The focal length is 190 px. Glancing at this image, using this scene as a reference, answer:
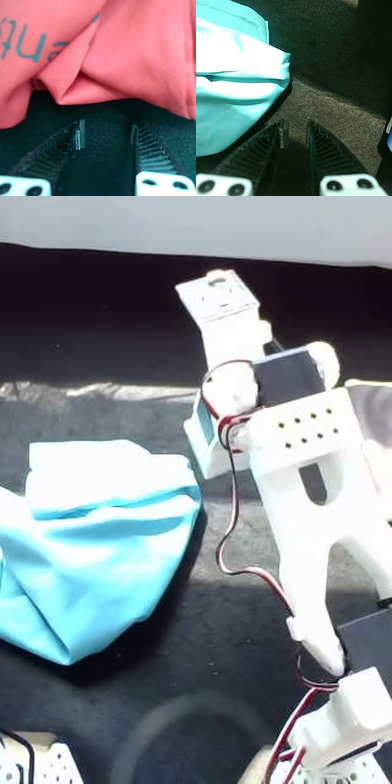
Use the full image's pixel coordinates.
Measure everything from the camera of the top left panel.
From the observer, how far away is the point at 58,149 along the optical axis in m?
0.098

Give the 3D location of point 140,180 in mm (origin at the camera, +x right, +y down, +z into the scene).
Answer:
(17, 34, 76)

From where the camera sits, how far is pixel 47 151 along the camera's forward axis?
95 mm

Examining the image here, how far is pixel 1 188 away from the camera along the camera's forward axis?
7.2 cm

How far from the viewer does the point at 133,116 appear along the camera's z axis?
14.9cm

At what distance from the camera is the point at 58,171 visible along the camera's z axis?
85 mm

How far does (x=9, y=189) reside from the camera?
72 millimetres

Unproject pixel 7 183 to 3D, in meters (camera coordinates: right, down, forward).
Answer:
(-0.035, 0.033, 0.073)

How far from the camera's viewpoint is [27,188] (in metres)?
0.072

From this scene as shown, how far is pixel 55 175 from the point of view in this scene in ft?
0.272

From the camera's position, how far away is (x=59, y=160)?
3.61 inches
